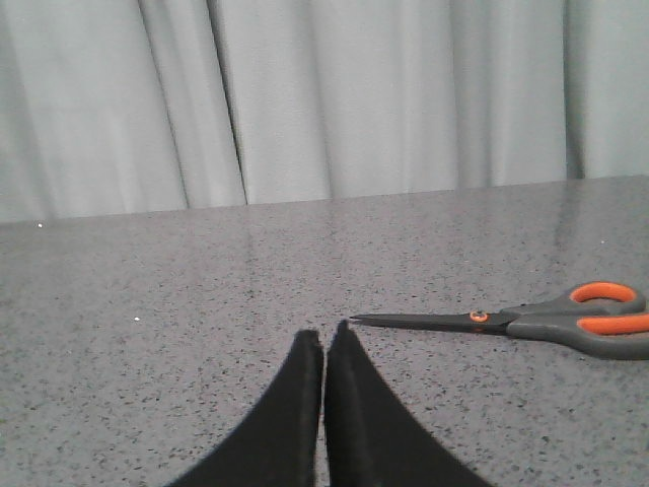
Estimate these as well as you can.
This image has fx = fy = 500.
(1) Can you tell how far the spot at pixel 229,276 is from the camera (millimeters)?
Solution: 417 mm
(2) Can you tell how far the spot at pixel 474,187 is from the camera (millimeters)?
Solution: 619 mm
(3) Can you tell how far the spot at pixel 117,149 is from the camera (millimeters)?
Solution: 584 mm
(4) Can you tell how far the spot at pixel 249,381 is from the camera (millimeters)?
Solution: 280 mm
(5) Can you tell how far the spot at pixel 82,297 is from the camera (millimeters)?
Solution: 399 mm
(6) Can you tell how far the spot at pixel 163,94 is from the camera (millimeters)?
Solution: 580 mm
